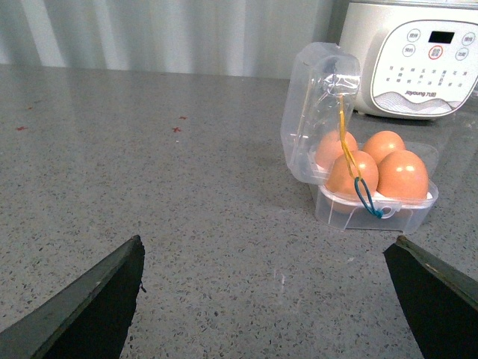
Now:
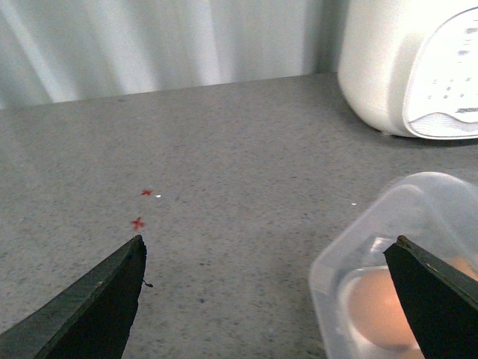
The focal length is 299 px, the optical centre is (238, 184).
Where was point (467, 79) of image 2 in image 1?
[412, 69]
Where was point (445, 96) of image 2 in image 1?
[398, 80]
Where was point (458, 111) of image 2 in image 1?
[406, 92]
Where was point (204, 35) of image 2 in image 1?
[235, 35]
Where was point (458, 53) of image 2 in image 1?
[406, 50]
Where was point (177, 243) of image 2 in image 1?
[203, 140]
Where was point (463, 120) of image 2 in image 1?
[410, 100]
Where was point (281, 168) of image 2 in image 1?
[281, 119]
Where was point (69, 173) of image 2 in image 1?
[123, 104]
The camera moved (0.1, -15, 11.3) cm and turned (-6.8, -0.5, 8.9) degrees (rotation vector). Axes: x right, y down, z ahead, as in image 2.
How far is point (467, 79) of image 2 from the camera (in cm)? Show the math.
Match in image 1: (412, 69)
Lens distortion: small
With the camera's turn undone = (412, 69) rotated by (6.8, 0.5, -8.9) degrees = (402, -3)
Disparity in y = -3 - 79 = -82 px
Pixels from centre = -3 - 184 = -187 px
Depth = (focal length * move down - pixels from centre * move ahead) / disparity = (299 * (-15) - (-187) * 11.3) / (-82) = (-4485 - (-2113.1)) / (-82) = -2371.9 / (-82) = 28.9 cm
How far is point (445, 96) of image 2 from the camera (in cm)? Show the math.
Match in image 1: (398, 80)
Lens distortion: small
With the camera's turn undone = (398, 80) rotated by (6.8, 0.5, -8.9) degrees = (388, 12)
Disparity in y = 12 - 96 = -84 px
Pixels from centre = 12 - 184 = -172 px
Depth = (focal length * move down - pixels from centre * move ahead) / disparity = (299 * (-15) - (-172) * 11.3) / (-84) = (-4485 - (-1943.6)) / (-84) = -2541.4 / (-84) = 30.3 cm
